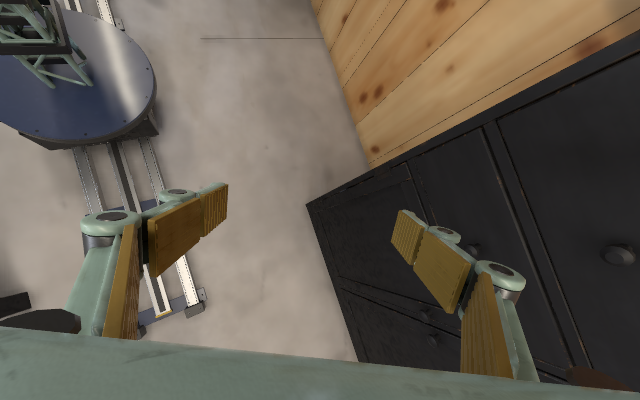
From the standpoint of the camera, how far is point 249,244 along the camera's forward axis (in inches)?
45.11

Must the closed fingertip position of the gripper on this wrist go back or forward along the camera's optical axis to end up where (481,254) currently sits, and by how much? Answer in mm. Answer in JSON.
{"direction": "forward", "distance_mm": 248}

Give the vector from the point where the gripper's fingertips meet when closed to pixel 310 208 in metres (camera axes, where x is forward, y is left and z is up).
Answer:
(1.034, 0.045, -0.031)

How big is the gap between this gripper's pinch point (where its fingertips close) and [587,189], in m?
0.36

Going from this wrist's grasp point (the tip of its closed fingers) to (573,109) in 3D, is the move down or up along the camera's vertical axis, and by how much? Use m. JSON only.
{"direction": "up", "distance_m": 0.128}

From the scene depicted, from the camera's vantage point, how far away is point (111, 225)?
3.88 inches

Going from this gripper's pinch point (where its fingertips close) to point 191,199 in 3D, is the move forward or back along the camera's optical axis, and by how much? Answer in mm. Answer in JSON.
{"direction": "back", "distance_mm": 53}

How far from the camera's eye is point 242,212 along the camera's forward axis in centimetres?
116.0

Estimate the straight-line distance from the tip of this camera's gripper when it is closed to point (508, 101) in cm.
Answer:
36.1

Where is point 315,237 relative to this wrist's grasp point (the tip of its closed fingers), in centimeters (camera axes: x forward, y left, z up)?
(107.5, 1.9, -19.3)

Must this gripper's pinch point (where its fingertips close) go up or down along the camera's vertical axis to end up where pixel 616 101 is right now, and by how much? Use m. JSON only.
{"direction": "up", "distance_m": 0.125}

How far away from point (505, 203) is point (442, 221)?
0.13m

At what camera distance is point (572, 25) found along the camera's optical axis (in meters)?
0.59

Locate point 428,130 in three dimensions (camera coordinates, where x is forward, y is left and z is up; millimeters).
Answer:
(1037, -490, 314)

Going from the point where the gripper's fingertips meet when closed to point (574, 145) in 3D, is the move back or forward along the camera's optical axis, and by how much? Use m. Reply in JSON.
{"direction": "forward", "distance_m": 0.096}

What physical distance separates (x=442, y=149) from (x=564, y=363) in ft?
1.33

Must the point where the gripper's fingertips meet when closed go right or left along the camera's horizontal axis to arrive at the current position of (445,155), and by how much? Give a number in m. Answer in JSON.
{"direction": "right", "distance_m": 0.255}

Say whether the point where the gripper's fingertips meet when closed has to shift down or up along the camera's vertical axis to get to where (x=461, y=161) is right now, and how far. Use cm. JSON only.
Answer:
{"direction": "up", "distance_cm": 8.7}

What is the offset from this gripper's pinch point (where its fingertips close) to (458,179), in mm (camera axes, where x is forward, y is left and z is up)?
(247, -275, 55)
